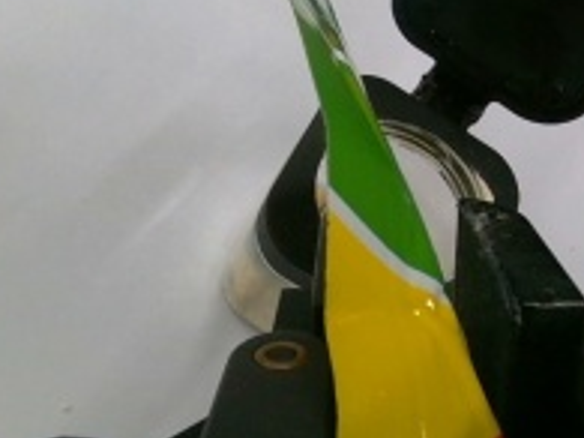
Can you tell how far point (154, 115) is from the camera, in millimetres?
Answer: Approx. 280 millimetres
How far away from the viewer does point (417, 430) sit, in millimetres?
Answer: Approx. 72 millimetres
Is it point (181, 1) or point (312, 379) that's farther from the camera?
Answer: Point (181, 1)
Tell me which of point (543, 349) and point (82, 82) is more distant from the lens.
Answer: Point (82, 82)
Say how far point (229, 262) is from point (82, 82). (in millimetres)
Answer: Approx. 95 millimetres
Let me check the distance from point (417, 430) to point (181, 1). (in millimetres)
Answer: Approx. 268 millimetres
Camera distance of point (229, 262), in millimetres?
Answer: Approx. 267 millimetres
